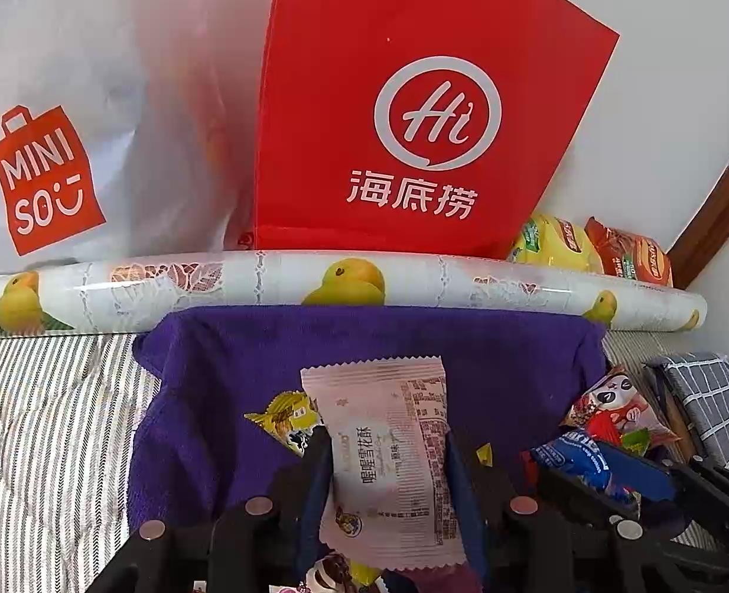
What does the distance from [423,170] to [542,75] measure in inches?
4.38

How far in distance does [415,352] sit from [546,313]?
123mm

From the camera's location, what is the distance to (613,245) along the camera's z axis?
0.405 metres

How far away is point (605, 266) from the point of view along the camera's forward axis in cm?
39.9

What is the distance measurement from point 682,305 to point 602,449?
1.179 feet

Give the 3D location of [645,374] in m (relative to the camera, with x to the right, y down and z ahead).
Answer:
(0.309, 0.076, 0.306)

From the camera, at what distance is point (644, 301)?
0.318m

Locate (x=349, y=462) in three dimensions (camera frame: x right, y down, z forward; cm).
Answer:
(-0.5, 5.2, 10.6)

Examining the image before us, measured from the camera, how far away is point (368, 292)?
0.771 ft

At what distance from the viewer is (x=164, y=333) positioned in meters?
0.200

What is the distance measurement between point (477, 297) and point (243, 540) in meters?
0.231

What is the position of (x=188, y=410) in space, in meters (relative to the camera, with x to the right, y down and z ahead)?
(-0.092, 0.056, 0.167)

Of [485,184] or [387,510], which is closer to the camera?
[387,510]

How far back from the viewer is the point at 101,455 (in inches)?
6.43

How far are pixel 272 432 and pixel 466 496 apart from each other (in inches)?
5.32

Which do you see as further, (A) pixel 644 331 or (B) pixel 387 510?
(A) pixel 644 331

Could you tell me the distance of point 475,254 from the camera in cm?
30.4

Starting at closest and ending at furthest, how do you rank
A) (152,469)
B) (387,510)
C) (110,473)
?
(387,510), (152,469), (110,473)

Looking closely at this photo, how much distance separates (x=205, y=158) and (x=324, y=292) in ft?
0.421

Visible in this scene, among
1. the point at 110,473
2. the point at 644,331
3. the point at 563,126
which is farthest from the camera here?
the point at 644,331

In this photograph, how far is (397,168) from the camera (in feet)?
0.788

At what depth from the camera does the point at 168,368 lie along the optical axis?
0.575ft
